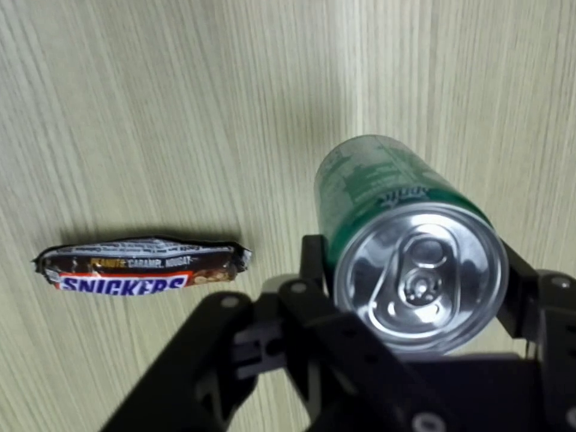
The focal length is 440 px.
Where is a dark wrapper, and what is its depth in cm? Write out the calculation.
Pixel: (142, 267)
Opposite edges: (141, 238), (145, 294)
Apparent size = √((145 - 141)² + (294 - 238)²) = 56 px
Physical size ≈ 3.7 cm
Depth = focal length · physical size / apparent size = 440 · 3.7 / 56 = 29.1 cm
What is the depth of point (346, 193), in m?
0.154
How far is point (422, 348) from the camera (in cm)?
14.1
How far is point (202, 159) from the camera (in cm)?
28.0
